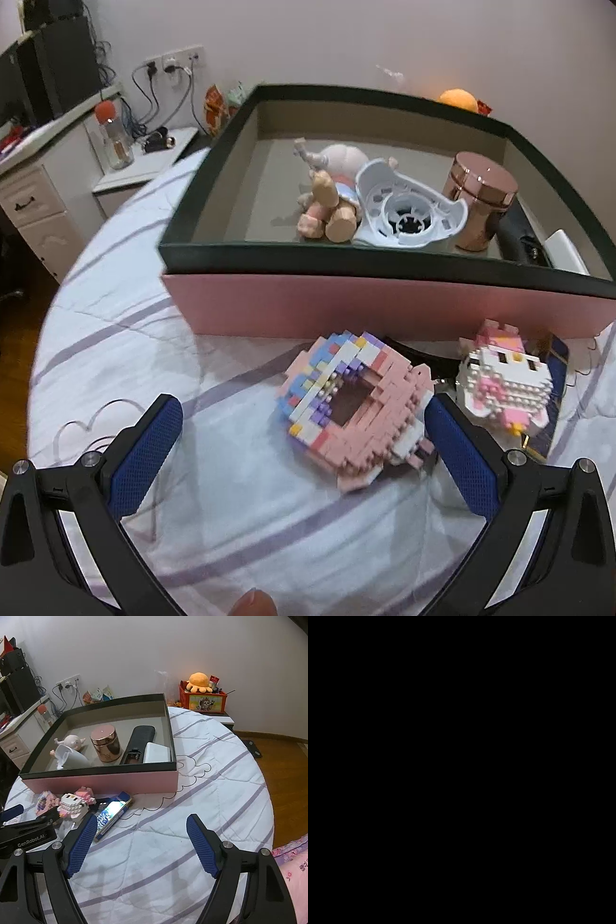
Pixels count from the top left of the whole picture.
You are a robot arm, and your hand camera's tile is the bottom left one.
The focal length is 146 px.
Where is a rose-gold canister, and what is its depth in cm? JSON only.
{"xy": [106, 744], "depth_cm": 21.7}
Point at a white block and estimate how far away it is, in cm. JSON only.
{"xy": [158, 753], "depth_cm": 20.3}
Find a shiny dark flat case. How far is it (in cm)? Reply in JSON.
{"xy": [113, 817], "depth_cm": 17.5}
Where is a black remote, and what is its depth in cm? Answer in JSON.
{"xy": [139, 744], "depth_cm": 24.0}
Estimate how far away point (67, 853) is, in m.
0.066
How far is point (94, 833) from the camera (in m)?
0.104
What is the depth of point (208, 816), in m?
0.162
